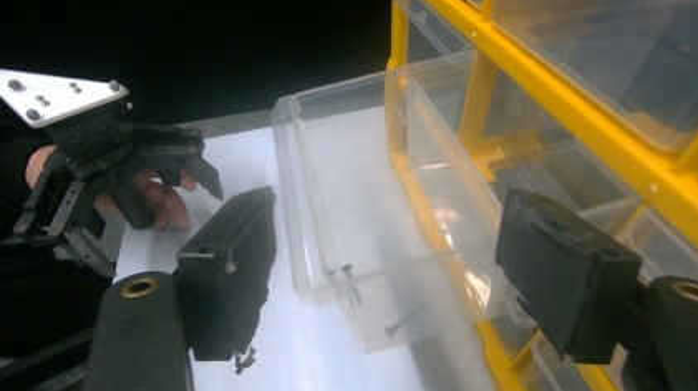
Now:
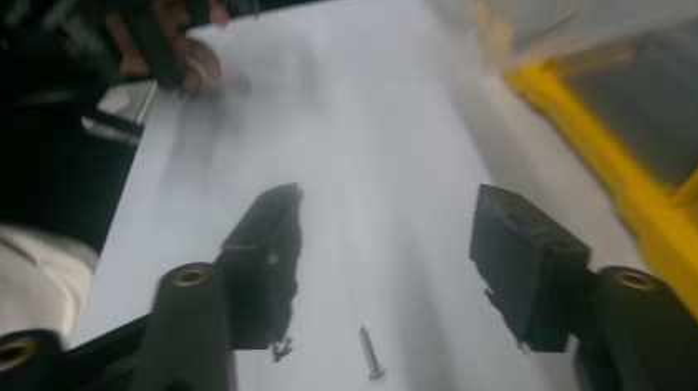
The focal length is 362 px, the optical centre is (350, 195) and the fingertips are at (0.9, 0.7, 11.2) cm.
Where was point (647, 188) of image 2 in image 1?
[498, 352]
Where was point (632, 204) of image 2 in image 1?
[490, 362]
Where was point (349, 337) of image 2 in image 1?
out of view
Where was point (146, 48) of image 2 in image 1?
[125, 206]
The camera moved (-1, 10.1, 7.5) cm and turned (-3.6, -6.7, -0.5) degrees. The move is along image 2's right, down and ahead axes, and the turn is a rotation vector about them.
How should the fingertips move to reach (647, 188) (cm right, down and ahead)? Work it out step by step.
Same point in image 1: (498, 352)
Lens distortion: small
With the camera's turn undone = (498, 352) rotated by (3.6, 6.7, 0.5) degrees = (544, 335)
Parallax in y = 335 − 188 = 147 px
Pixels from centre = 335 − 195 = 140 px
Depth = (focal length × move down − pixels from centre × move ahead) / parallax = (362 × 10.1 − 140 × 7.5) / 147 = (3656.2 − 1050) / 147 = 2606.2 / 147 = 17.7 cm
Right of the camera ≈ 14.7 cm
Down from the camera ≈ -0.4 cm
Offset = (right, down, depth) − fingertips = (14.7, -0.4, 17.7) − (0.9, 0.7, 11.2) = (13.8, -1.1, 6.5) cm
Would closing now pinch that exact spot? no
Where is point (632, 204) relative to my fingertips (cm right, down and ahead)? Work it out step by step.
Same point in image 1: (490, 362)
Lens distortion: small
With the camera's turn undone = (490, 362) rotated by (3.6, 6.7, 0.5) degrees = (535, 345)
Parallax in y = 345 − 204 = 141 px
Pixels from centre = 345 − 195 = 150 px
Depth = (focal length × move down − pixels from centre × move ahead) / parallax = (362 × 10.1 − 150 × 7.5) / 141 = (3656.2 − 1125) / 141 = 2531.2 / 141 = 18.0 cm
Right of the camera ≈ 14.2 cm
Down from the camera ≈ 0.5 cm
Offset = (right, down, depth) − fingertips = (14.2, 0.5, 18.0) − (0.9, 0.7, 11.2) = (13.3, -0.2, 6.8) cm
Would closing now pinch that exact spot? no
